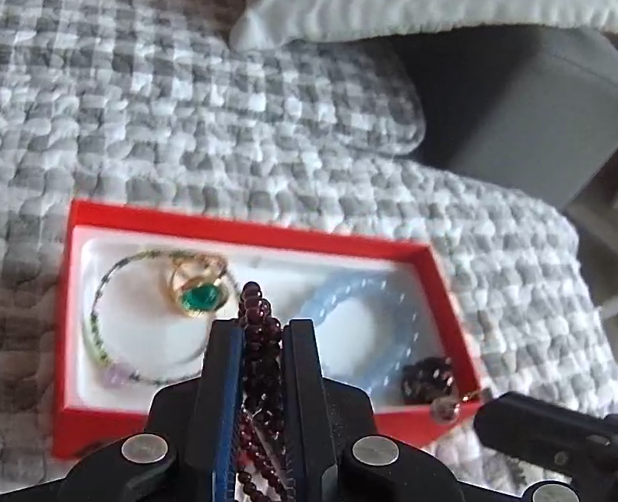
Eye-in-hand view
the surface at column 221, row 352 z distance from camera (metres): 0.109
the surface at column 352, row 418 distance from lens (metres): 0.096
depth to the surface at column 7, row 264 (metres): 0.248
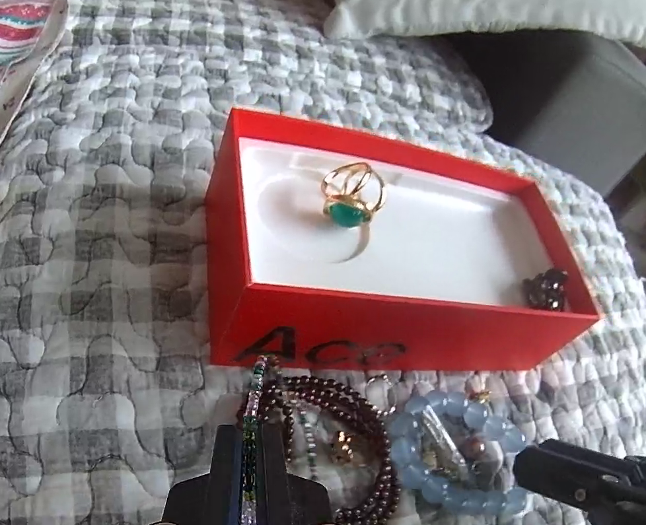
the surface at column 54, row 364 z distance from camera (metres): 0.160
the surface at column 131, row 32 distance from lens (metres): 0.343
depth to the surface at column 0, row 75 (metres): 0.267
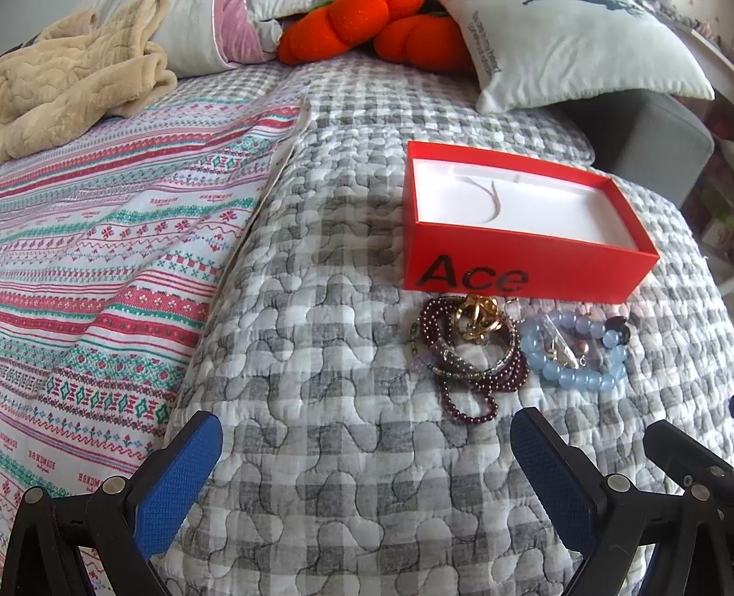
the surface at column 390, row 78 z distance from camera (metres): 0.495
the surface at column 301, row 237 distance from lens (metres): 0.243
depth to the surface at column 194, row 463 (metres): 0.085
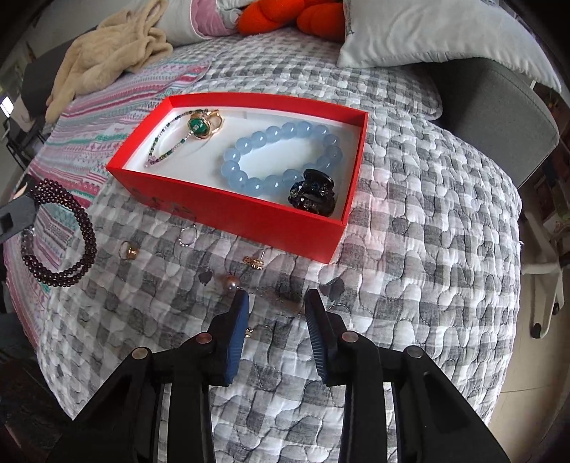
the surface at column 198, row 291 z distance from camera (metres): 0.142
the surface at column 387, row 82 distance from lens (metres): 0.252
depth to the surface at column 357, row 263 (metres): 0.139
